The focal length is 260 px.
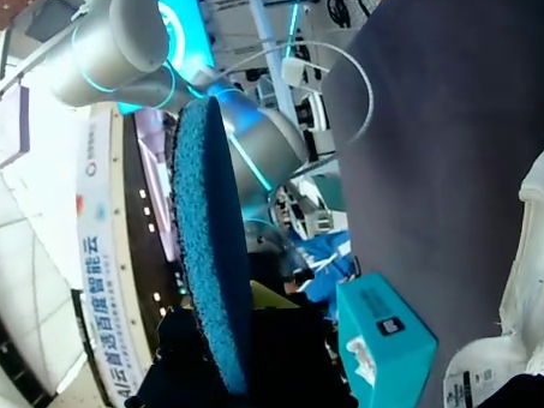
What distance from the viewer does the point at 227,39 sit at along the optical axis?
11.371 feet

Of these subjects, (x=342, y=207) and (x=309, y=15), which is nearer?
(x=342, y=207)

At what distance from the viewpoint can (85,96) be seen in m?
0.26

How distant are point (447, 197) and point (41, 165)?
6.17m

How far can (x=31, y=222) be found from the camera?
364.4cm

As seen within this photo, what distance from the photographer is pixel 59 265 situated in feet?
14.69

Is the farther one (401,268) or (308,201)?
(308,201)

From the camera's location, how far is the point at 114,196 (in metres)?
5.08

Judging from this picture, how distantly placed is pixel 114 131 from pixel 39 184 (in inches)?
89.81

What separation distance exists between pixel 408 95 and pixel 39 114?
6138mm

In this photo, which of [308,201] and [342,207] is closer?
[342,207]

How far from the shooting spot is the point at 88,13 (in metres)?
0.19

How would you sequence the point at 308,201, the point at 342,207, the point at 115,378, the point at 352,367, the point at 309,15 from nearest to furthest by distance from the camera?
the point at 352,367
the point at 342,207
the point at 309,15
the point at 308,201
the point at 115,378

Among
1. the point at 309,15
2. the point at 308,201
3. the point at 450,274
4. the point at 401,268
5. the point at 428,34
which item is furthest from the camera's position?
the point at 308,201

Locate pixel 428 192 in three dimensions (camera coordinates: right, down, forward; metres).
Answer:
(0.281, -0.015, 0.394)

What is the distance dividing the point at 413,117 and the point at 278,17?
3474 millimetres

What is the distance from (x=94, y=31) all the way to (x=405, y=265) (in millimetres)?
716

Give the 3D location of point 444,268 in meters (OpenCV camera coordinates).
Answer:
(0.308, 0.118, 0.365)

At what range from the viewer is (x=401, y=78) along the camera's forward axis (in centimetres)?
37.2

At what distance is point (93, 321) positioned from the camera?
4.64 m

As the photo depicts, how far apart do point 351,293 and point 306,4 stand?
318.6cm

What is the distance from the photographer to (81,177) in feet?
16.06

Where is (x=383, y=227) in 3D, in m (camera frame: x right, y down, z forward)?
(0.301, 0.066, 0.637)
